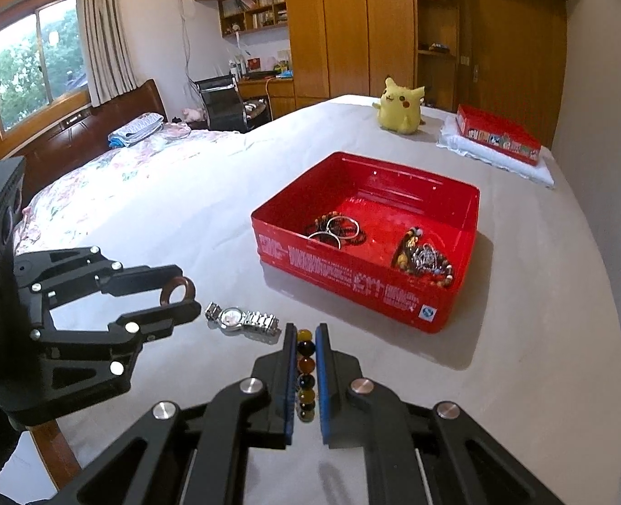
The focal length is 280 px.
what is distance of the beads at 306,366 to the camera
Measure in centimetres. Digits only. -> 11.4
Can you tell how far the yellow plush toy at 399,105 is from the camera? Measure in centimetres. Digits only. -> 65.9
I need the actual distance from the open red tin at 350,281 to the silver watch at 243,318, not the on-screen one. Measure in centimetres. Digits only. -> 12.1
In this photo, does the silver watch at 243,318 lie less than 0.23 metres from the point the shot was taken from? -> No.
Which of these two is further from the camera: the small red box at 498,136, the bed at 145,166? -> bed
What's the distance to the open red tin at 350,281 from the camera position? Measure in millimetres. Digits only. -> 289
